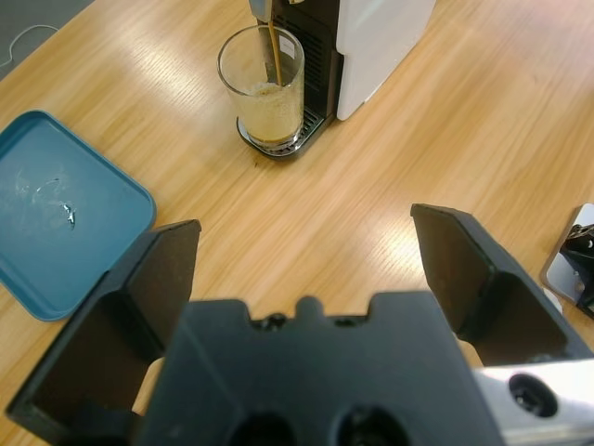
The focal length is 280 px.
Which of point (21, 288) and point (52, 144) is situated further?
point (52, 144)

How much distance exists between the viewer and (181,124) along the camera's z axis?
337 millimetres

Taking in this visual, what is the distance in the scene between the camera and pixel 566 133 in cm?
32.9

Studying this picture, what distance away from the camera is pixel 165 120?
0.34 m

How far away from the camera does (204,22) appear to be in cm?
37.5

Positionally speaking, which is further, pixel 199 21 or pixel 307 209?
pixel 199 21

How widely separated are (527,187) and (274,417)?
0.39 meters

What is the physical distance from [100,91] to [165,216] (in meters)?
0.20

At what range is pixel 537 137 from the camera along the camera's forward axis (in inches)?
12.91

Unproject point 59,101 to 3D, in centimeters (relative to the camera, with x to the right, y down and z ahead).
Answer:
(-31.4, -18.0, 34.7)

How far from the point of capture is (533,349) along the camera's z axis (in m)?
0.07

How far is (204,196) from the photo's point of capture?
31.4 cm

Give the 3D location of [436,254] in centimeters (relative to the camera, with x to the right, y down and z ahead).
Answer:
(4.9, 0.5, 10.2)

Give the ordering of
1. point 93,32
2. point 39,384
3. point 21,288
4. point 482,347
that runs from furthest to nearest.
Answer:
point 93,32 → point 21,288 → point 482,347 → point 39,384

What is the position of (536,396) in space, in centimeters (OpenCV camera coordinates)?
(4.0, 2.7, 4.7)

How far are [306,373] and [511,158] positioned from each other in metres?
0.39

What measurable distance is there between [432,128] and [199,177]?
0.28m

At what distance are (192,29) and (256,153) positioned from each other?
21.3cm

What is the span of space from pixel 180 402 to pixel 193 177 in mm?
315

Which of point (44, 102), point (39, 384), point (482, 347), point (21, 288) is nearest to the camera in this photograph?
point (39, 384)

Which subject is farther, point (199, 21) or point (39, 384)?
point (199, 21)

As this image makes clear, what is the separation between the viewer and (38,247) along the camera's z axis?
300 millimetres

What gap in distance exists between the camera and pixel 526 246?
298 millimetres
